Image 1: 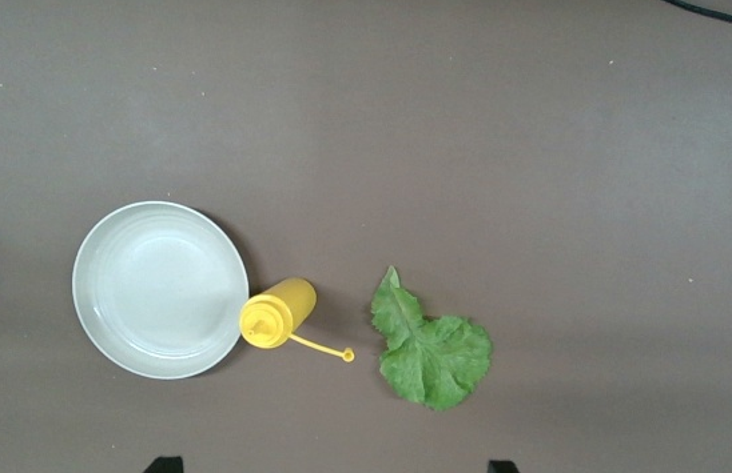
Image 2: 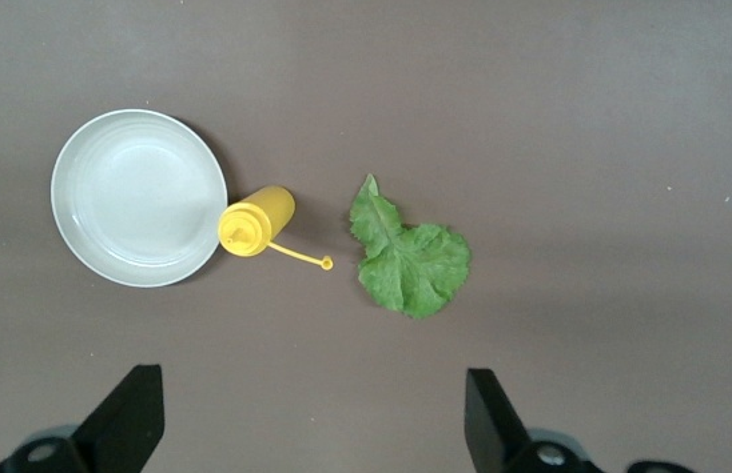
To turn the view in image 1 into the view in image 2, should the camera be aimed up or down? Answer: down
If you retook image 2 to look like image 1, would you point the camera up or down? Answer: up
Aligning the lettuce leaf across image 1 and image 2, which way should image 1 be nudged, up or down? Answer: up
